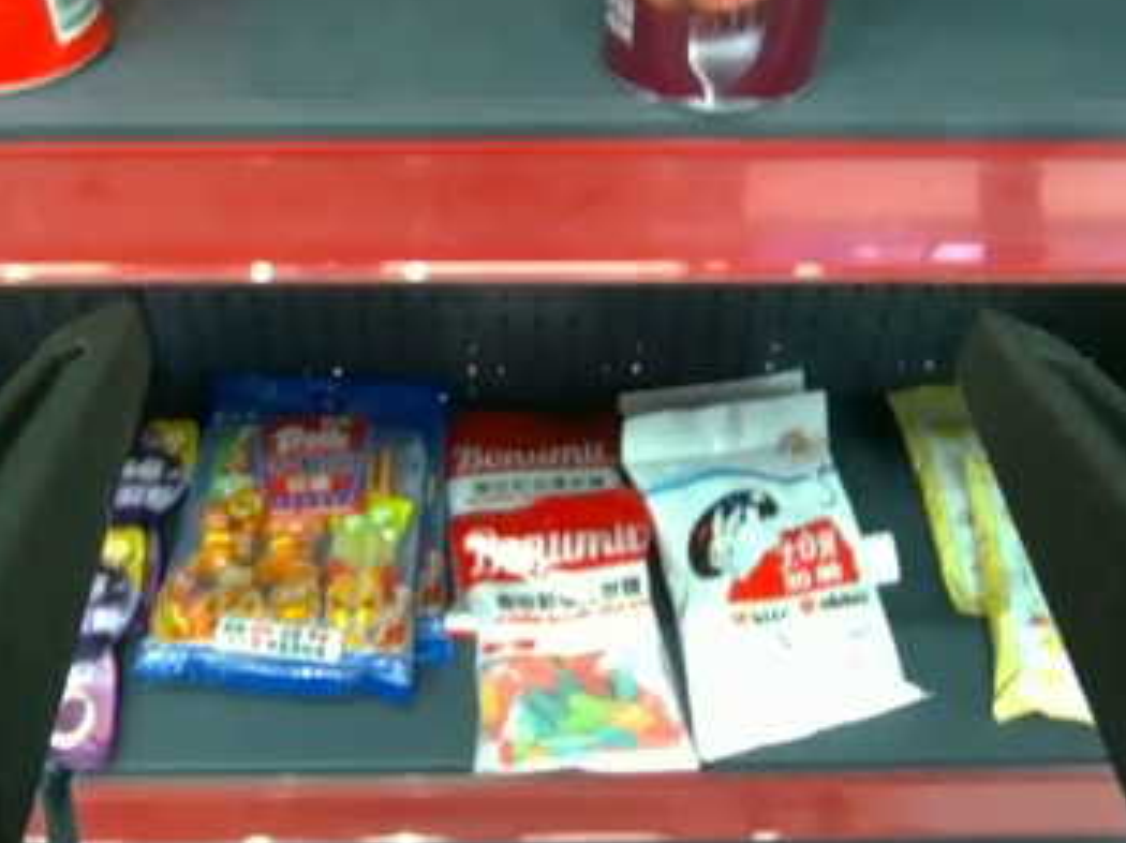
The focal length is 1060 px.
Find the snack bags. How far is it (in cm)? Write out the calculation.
Location: (297, 535)
Edge pixels: (179, 524), (439, 544)
Apparent span = √((439 - 179)² + (544 - 524)²) = 261 px
Real span ≈ 16.5 cm
Depth = focal length × real span / apparent span = 1060 × 16.5 / 261 = 67.0 cm
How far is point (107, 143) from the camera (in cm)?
30.2
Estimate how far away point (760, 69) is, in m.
0.297
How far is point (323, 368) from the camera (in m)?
0.763
